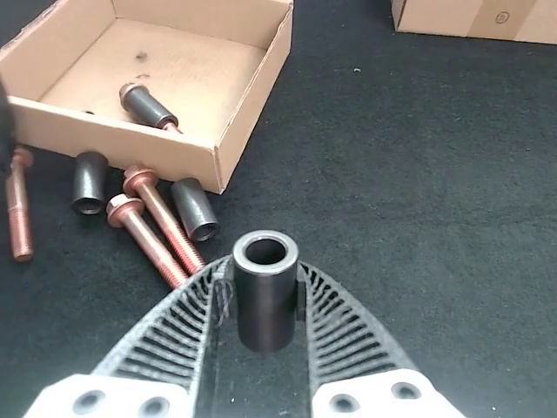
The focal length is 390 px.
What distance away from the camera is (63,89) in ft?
0.910

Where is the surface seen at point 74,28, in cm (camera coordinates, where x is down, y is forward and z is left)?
(-12.4, 28.2, 14.2)

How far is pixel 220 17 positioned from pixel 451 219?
0.225 metres

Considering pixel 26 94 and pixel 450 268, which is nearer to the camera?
pixel 450 268

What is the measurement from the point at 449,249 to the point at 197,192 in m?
0.143

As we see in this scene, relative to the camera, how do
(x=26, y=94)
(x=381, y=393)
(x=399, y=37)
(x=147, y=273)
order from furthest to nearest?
1. (x=399, y=37)
2. (x=26, y=94)
3. (x=147, y=273)
4. (x=381, y=393)

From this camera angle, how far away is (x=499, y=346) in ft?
0.622

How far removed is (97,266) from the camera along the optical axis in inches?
8.24

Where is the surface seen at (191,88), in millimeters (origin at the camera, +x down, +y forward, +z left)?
(-82, 284, 60)

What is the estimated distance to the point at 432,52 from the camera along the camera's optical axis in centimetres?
32.5

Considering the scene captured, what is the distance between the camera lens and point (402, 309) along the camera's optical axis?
7.84 inches

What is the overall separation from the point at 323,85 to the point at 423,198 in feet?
0.384

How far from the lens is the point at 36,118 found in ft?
0.749

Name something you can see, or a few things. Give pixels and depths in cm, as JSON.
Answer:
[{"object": "cardboard box", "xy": [130, 139], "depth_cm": 21.9}, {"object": "sleeve", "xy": [264, 305], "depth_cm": 11.6}]

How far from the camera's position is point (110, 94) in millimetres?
277

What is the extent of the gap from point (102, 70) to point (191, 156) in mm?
133

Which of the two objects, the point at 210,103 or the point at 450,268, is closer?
the point at 450,268

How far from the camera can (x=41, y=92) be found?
0.269 meters
